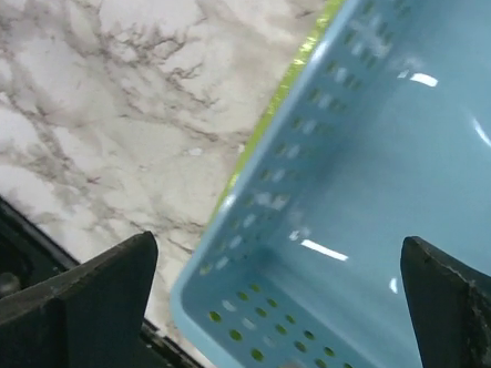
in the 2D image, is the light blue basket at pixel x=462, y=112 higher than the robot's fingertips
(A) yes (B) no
(A)

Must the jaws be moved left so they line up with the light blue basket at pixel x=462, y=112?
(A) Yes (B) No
(B)

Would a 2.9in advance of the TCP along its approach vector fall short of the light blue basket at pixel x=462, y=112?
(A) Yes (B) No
(A)

